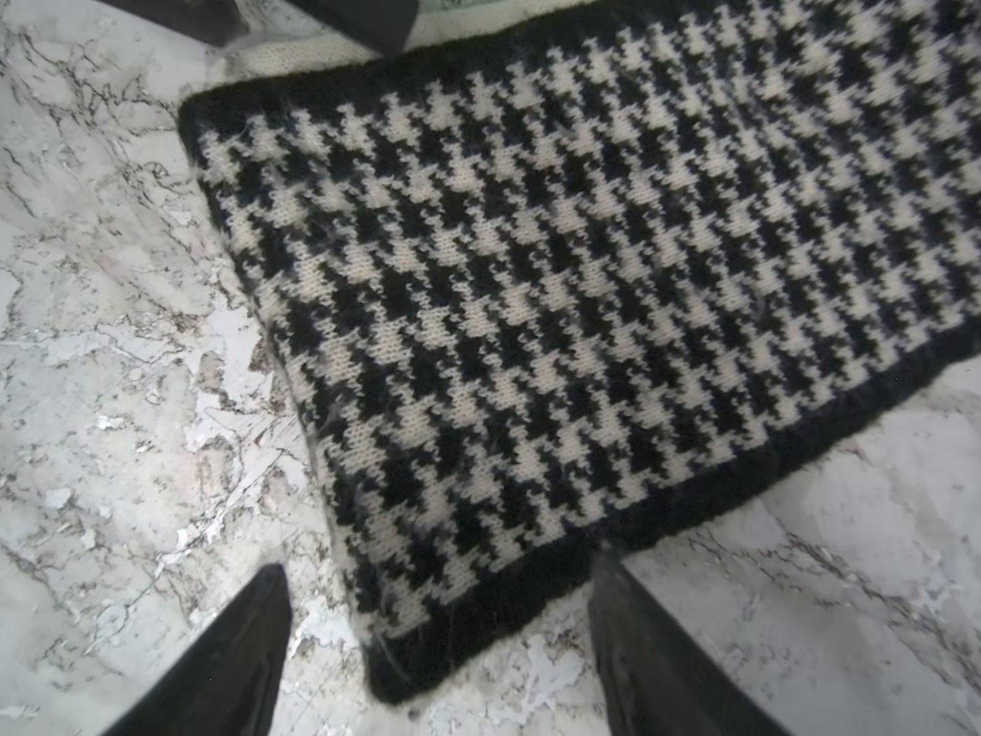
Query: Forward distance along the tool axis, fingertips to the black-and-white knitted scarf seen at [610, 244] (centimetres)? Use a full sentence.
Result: Depth-wise, along the approach, the black-and-white knitted scarf lies in front of the fingers by 10.2 cm.
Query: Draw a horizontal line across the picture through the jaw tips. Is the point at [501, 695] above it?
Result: No.
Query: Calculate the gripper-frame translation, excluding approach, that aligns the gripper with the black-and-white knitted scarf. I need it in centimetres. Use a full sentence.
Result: Centering the claw on the black-and-white knitted scarf means moving it 6.7 cm right and 4.5 cm up.
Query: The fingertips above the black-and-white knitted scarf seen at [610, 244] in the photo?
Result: No.
